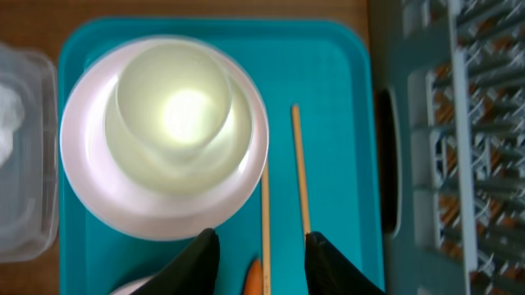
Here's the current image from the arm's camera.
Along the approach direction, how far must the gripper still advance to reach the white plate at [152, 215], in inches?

5 in ahead.

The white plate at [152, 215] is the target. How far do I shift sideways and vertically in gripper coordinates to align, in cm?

It's 10 cm left and 10 cm down.

